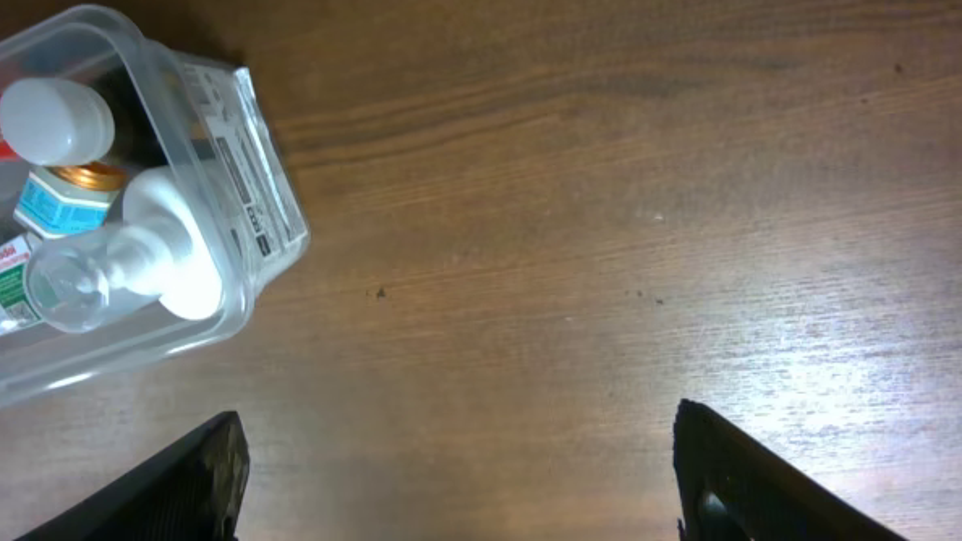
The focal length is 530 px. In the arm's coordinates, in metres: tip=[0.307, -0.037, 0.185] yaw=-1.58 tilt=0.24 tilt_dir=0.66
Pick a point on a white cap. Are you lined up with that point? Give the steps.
White cap: at (57, 125)
Spot straight below the gripper: (496, 227)
Gap right in the picture ≈ -0.147 m
Gap up in the picture ≈ 0.054 m
Picture right, in the arm's axes = (cos(yaw), sin(yaw)) = (cos(-1.58), sin(-1.58)) = (-0.009, -1.000)
Picture up, in the arm's axes = (-sin(yaw), cos(yaw)) = (1.000, -0.009)
Move = gap right · picture right + gap up · picture up = -0.147 · (-0.009, -1.000) + 0.054 · (1.000, -0.009) = (0.055, 0.147) m
Goal = tip + move = (0.307, -0.037) + (0.055, 0.147) = (0.362, 0.110) m
Length of the move = √(0.055² + 0.147²) = 0.157 m
Lined up (within 0.02 m)? 0.157 ≥ 0.02, so no
